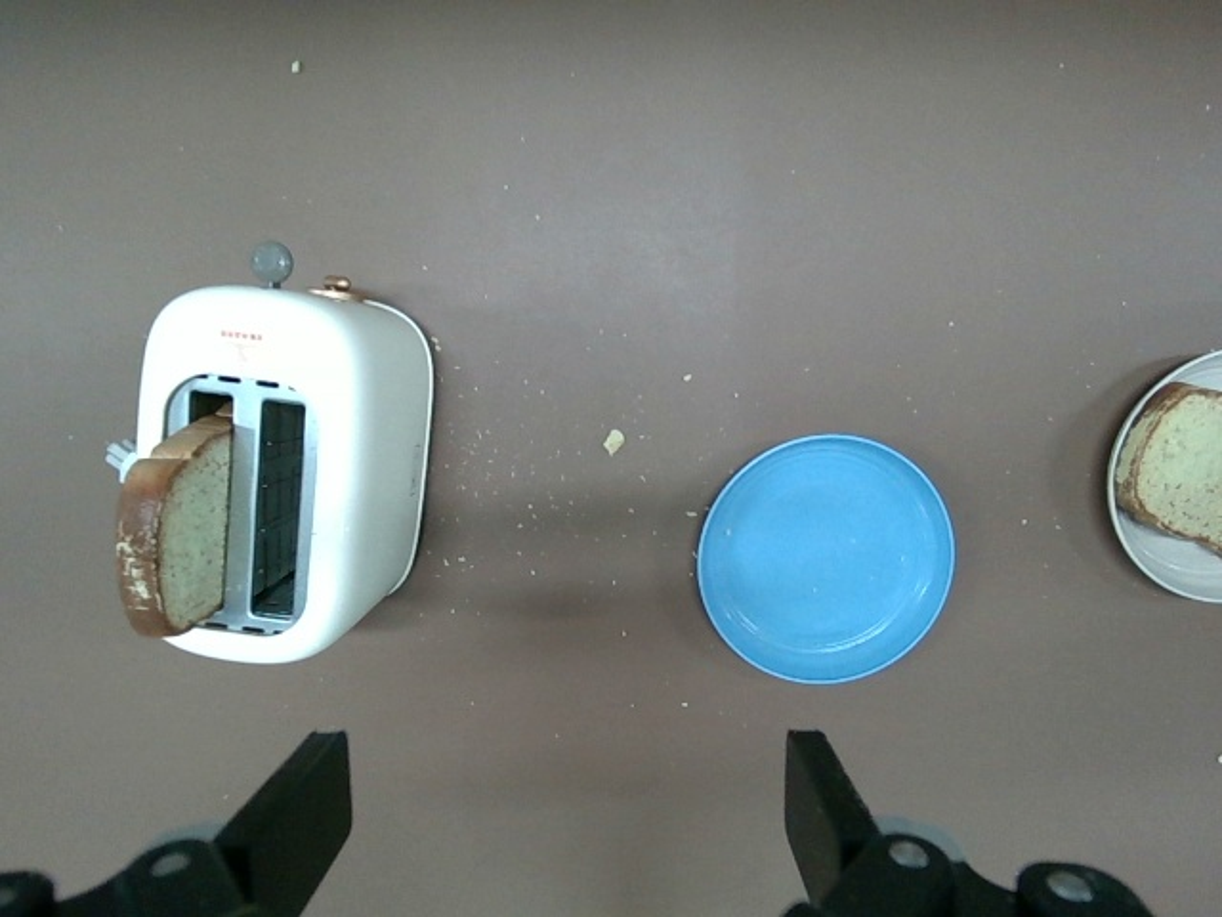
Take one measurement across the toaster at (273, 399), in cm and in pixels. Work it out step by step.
Real size ≈ 24.2 cm
Edges: (249, 662), (287, 251)
Apparent size = √((287 − 249)² + (662 − 251)²) = 413 px
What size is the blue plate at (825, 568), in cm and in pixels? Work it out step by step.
Real size ≈ 19.6 cm
Edges: (699, 559), (953, 559)
Apparent size = 953 − 699 = 254 px
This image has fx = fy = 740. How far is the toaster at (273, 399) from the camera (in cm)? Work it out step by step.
Distance from the camera = focal length × real size ÷ apparent size = 740 × 24.2 ÷ 413 = 43.4 cm
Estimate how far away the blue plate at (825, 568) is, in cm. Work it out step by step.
Distance from the camera = focal length × real size ÷ apparent size = 740 × 19.6 ÷ 254 = 57.1 cm
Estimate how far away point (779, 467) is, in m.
0.57
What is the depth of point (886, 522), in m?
0.58
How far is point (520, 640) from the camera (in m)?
0.60
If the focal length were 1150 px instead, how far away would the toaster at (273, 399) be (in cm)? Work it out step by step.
Distance from the camera = focal length × real size ÷ apparent size = 1150 × 24.2 ÷ 413 = 67.4 cm
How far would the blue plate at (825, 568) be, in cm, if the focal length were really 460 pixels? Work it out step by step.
Distance from the camera = focal length × real size ÷ apparent size = 460 × 19.6 ÷ 254 = 35.5 cm
